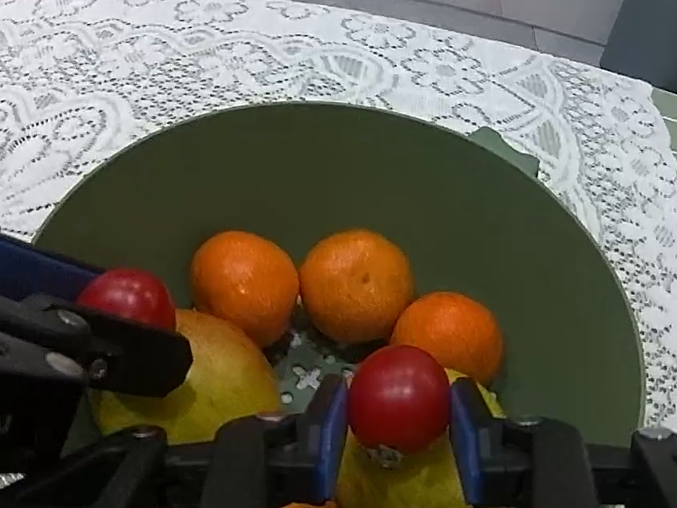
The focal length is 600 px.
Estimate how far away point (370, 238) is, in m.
0.240
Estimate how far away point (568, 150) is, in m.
0.382
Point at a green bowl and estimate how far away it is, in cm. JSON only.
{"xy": [296, 172], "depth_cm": 24.0}
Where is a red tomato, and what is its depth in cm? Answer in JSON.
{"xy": [398, 395], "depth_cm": 13.7}
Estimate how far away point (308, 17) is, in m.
0.452
